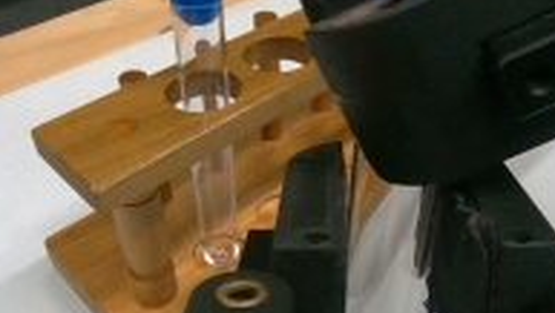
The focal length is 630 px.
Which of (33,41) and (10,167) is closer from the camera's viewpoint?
(10,167)

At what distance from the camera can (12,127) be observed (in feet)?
1.048

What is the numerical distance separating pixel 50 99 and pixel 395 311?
0.284 meters

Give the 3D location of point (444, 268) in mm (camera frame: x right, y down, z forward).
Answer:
(24, 16, 87)

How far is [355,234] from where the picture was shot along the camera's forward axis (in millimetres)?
89

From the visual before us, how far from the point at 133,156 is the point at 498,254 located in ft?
0.380

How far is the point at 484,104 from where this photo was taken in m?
0.070

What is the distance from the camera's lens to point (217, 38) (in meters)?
0.182

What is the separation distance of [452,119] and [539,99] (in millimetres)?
16

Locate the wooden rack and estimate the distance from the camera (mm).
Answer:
[139, 139], 173 mm

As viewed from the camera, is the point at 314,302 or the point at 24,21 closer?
the point at 314,302

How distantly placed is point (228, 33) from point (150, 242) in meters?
0.215

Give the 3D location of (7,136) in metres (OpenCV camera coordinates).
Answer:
(-0.130, -0.009, 0.314)

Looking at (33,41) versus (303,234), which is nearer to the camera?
(303,234)

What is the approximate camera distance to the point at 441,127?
0.250 feet

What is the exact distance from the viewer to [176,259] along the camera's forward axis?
0.231 m

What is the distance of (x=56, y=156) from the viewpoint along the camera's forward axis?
169mm

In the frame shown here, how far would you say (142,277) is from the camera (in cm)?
20.7
